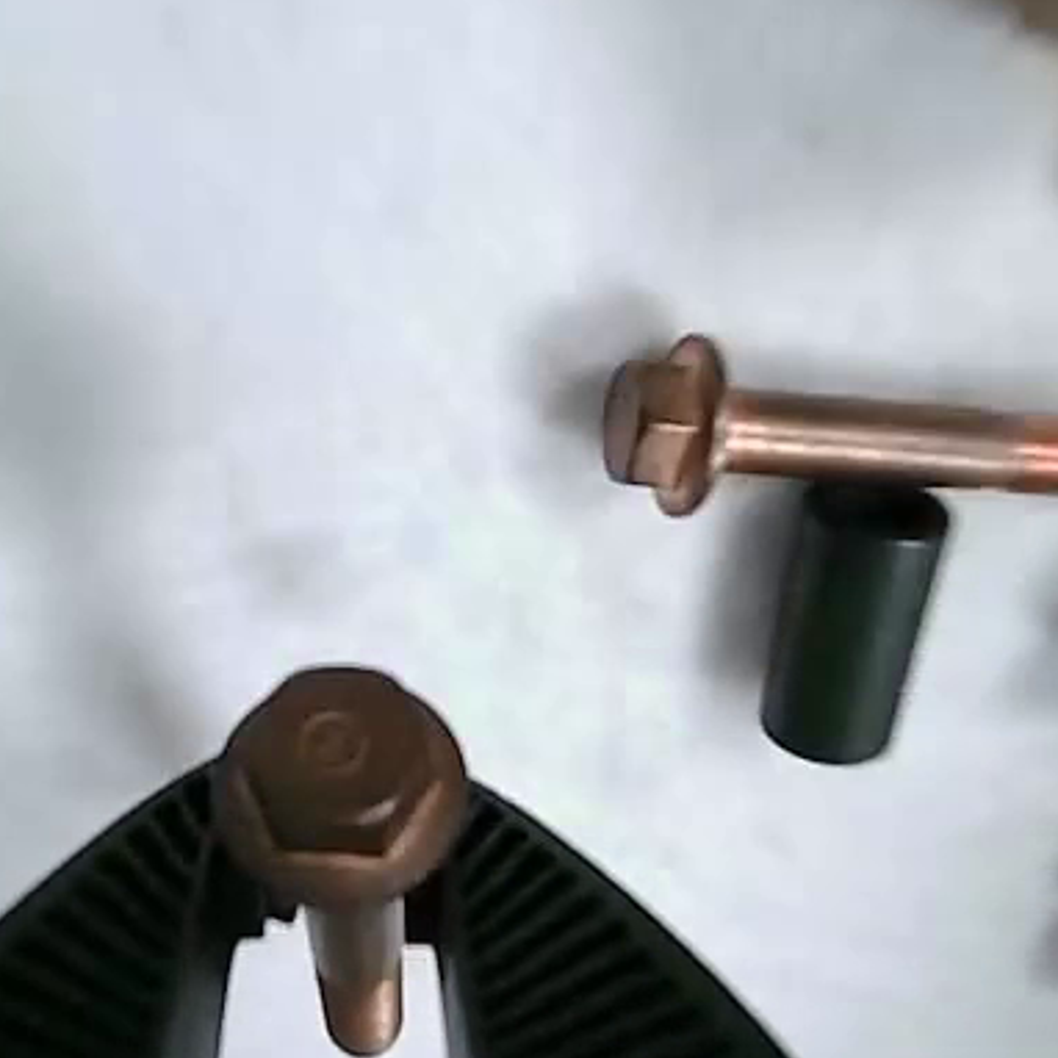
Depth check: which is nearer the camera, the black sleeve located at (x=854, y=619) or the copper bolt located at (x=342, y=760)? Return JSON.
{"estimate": "copper bolt"}
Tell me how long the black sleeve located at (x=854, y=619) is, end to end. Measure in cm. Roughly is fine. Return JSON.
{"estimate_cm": 4}
